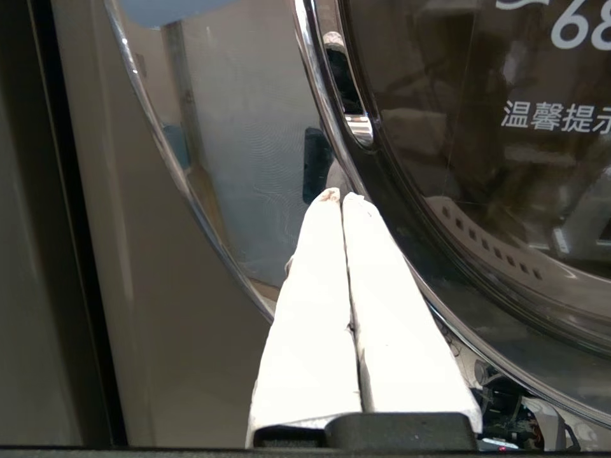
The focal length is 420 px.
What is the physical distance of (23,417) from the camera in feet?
1.06

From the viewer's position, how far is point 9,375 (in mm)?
307

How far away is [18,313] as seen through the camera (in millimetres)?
297

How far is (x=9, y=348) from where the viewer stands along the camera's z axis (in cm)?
30.2

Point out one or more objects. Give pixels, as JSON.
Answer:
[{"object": "dryer door", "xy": [532, 209]}]

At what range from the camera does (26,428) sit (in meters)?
0.33
